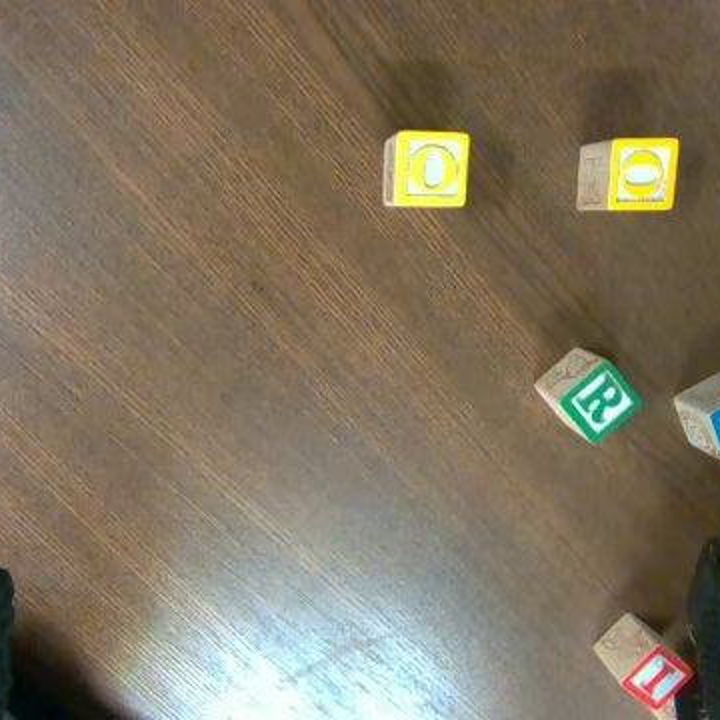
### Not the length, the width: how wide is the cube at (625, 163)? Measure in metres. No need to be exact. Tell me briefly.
roughly 0.04m

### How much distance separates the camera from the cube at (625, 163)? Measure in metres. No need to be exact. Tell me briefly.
0.28m.

